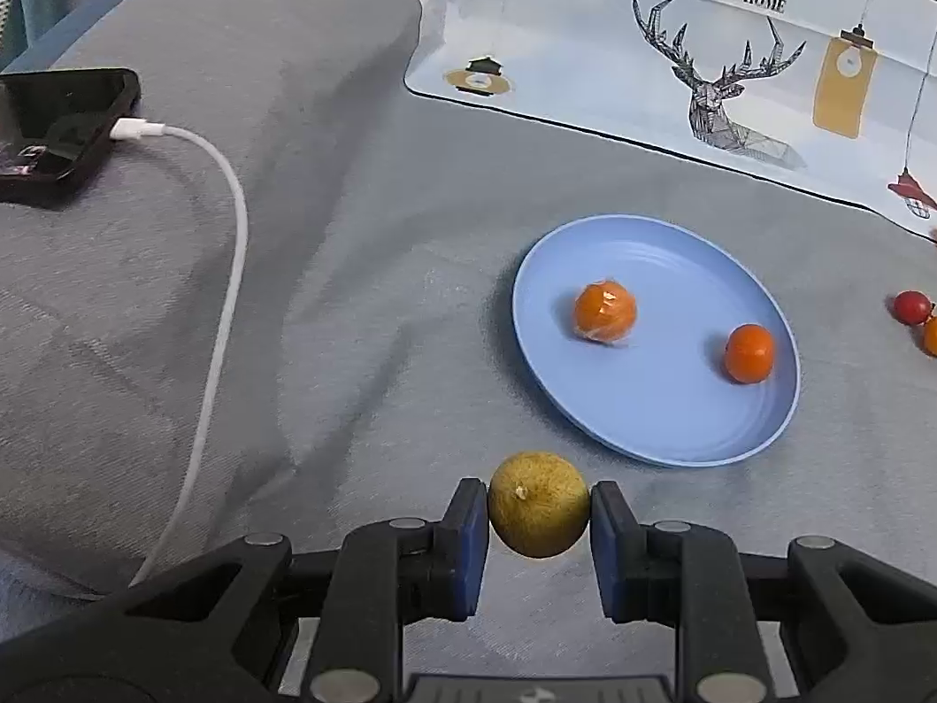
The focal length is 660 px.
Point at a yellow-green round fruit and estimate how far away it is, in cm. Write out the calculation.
Location: (539, 501)
Endpoints: (539, 451), (539, 559)
Size in pixels = 559 - 451 = 108 px
True size ≈ 2.3 cm
Depth = focal length × true size / size in pixels = 660 × 2.3 / 108 = 14.1 cm
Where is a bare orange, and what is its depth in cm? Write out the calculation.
Location: (748, 352)
Endpoints: (749, 324), (749, 384)
Size in pixels = 384 - 324 = 60 px
True size ≈ 3.9 cm
Depth = focal length × true size / size in pixels = 660 × 3.9 / 60 = 42.9 cm
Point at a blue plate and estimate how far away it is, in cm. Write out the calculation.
Location: (654, 431)
Endpoints: (529, 249), (778, 436)
Size in pixels = √((778 - 529)² + (436 - 249)²) = 311 px
True size ≈ 19.9 cm
Depth = focal length × true size / size in pixels = 660 × 19.9 / 311 = 42.2 cm
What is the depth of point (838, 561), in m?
0.09
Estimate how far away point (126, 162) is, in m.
0.22
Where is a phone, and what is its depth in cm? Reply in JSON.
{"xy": [0, 135], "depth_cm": 19.1}
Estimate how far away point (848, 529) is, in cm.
37.3
